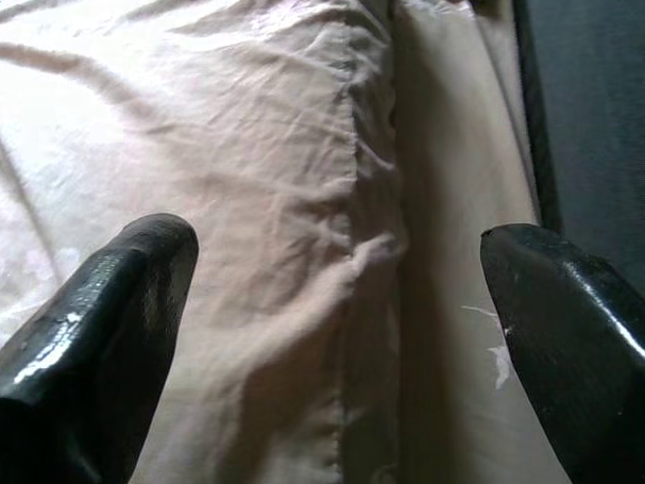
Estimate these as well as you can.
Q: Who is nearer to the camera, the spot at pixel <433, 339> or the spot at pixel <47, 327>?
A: The spot at pixel <47, 327>.
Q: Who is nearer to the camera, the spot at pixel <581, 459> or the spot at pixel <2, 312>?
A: The spot at pixel <581, 459>.
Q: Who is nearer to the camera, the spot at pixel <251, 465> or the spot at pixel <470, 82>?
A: The spot at pixel <251, 465>.
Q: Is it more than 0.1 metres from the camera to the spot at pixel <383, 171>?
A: Yes.
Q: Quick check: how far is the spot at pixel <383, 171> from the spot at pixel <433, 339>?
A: 0.132 metres.
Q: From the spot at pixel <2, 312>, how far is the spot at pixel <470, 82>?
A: 0.456 metres.
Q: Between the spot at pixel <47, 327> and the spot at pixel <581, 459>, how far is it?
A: 0.083 metres.
